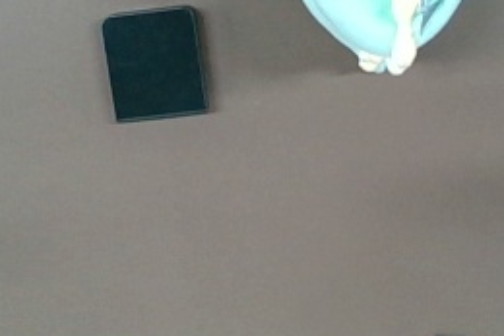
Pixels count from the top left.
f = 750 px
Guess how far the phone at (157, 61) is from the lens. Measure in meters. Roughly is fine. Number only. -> 0.58
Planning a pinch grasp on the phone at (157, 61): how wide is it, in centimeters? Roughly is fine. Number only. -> 8
